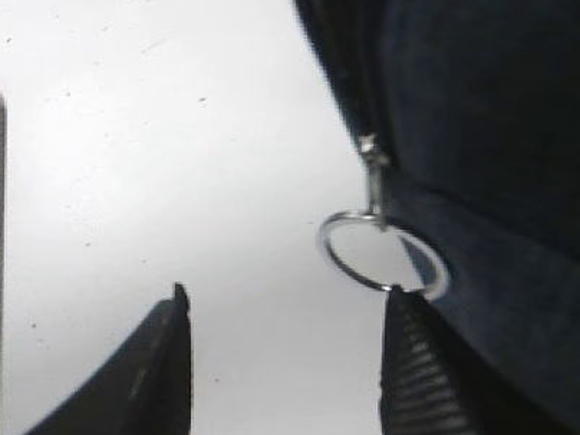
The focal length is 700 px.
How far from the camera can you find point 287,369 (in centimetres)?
21.4

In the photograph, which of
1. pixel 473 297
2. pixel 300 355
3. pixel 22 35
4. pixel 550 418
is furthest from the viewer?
pixel 22 35

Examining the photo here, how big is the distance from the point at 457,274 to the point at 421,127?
0.046 meters

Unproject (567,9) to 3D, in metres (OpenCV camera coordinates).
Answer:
(0.032, -0.024, 0.080)

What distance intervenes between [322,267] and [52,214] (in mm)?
114

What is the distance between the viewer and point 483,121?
98 mm

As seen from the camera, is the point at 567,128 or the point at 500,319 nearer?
the point at 567,128

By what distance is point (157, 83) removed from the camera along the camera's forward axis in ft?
1.039

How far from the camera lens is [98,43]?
34.7cm

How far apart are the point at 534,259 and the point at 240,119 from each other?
7.32 inches

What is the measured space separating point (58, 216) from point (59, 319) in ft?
0.162

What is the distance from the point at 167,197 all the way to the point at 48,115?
8.8 cm

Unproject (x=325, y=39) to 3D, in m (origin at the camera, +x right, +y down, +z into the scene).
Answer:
(0.006, -0.029, 0.113)

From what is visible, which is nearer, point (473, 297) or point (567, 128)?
point (567, 128)

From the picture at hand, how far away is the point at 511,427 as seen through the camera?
0.079 meters

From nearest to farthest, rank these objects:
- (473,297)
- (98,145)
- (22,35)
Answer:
(473,297)
(98,145)
(22,35)

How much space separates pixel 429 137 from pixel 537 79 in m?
0.024

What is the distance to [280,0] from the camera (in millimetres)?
337

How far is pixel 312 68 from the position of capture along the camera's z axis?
0.983 feet

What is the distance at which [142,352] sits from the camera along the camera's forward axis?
95 mm

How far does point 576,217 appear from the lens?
10.4cm

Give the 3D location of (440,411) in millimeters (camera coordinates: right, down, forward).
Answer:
(18, 24, 87)

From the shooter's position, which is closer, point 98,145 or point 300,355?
point 300,355
